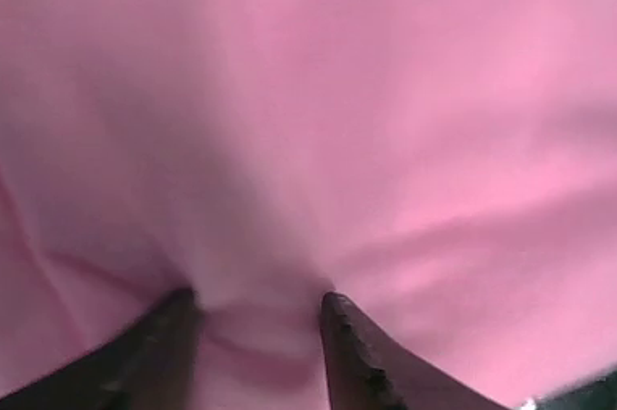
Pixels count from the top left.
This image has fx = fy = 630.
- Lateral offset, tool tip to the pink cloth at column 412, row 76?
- 36 mm to the right.
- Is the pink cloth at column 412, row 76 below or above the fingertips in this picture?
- Above.
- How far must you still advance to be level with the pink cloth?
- ~37 mm.
